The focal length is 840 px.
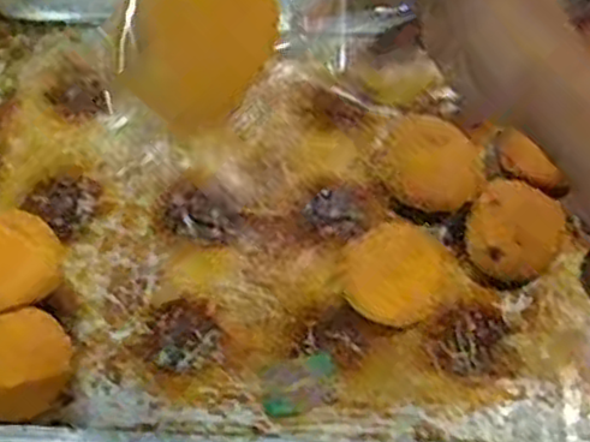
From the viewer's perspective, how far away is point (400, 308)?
0.615 m

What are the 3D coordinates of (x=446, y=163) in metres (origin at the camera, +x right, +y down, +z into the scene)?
(0.120, -0.045, 0.659)

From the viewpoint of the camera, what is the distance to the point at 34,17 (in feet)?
2.346

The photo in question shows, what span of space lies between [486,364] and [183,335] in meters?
0.222

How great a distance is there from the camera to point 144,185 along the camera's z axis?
0.684m

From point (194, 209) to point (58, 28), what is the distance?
0.203 meters

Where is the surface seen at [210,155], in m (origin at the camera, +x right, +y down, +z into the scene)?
(-0.069, -0.054, 0.699)

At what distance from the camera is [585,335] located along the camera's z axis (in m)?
0.611

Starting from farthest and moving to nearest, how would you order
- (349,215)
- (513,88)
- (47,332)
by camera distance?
(349,215)
(47,332)
(513,88)

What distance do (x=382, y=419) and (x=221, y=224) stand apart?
20.0cm

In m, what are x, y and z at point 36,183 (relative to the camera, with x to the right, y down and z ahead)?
(-0.203, -0.030, 0.680)

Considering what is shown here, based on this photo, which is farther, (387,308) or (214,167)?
(214,167)

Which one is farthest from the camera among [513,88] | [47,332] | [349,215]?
[349,215]

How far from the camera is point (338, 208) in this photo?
0.669m

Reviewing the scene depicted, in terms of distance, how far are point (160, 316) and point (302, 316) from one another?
0.343ft

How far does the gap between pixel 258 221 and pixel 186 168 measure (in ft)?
0.253

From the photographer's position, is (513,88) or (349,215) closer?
(513,88)

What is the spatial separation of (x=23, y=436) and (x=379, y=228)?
28.5 cm

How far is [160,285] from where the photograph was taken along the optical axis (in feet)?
2.108

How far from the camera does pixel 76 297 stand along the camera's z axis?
0.636 meters

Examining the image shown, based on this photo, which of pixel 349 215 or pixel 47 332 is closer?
pixel 47 332

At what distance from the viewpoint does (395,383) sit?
59.6cm

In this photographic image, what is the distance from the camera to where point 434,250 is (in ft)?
2.103
